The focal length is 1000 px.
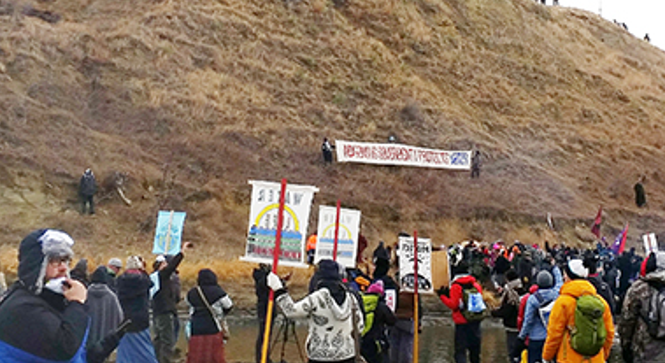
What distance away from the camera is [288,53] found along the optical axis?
175 feet

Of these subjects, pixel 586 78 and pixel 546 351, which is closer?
pixel 546 351

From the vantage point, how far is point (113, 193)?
125 ft

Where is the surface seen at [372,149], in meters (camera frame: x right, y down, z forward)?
(1.83, -1.45, 46.29)

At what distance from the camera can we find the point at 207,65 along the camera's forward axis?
49.5 meters

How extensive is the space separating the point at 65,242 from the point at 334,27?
5254 centimetres

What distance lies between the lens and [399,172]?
46.4m

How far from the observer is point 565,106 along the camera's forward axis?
58193 mm

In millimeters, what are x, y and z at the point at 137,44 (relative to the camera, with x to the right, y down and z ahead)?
(-9553, -6724, 48519)

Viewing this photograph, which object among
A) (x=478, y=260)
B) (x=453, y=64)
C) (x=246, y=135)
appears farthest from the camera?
(x=453, y=64)

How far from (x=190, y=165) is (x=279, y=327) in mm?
19454

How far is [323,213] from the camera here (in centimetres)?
1734

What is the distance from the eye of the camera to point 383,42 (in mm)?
57599

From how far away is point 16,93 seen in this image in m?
41.7

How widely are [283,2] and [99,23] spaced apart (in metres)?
11.7

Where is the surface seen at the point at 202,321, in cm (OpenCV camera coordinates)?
(-191, 207, 1465)

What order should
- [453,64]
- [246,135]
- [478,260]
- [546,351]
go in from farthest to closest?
[453,64], [246,135], [478,260], [546,351]

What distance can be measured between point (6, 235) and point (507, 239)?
2132 cm

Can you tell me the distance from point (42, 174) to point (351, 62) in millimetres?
22094

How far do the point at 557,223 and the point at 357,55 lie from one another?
15700mm

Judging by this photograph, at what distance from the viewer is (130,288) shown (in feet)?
47.4

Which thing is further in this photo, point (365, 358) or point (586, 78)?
point (586, 78)

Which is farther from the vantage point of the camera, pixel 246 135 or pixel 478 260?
pixel 246 135
